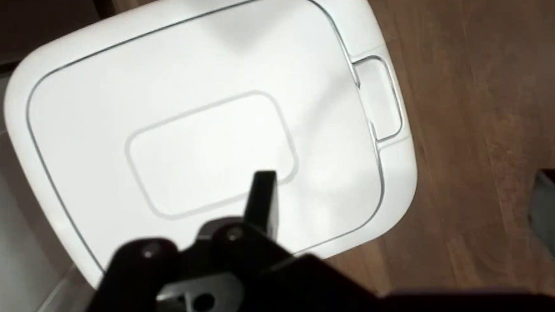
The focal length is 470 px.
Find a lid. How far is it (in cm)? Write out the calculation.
Position in the image: (217, 100)
Edges: (58, 197), (360, 96)
Size in the image = sqrt((360 - 58)^2 + (197 - 96)^2) = 318 px
Real size ≈ 31.5 cm
Distance = focal length * real size / size in the image = 470 * 31.5 / 318 = 46.6 cm
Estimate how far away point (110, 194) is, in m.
0.473
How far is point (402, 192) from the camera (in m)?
0.533
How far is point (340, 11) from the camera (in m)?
0.468
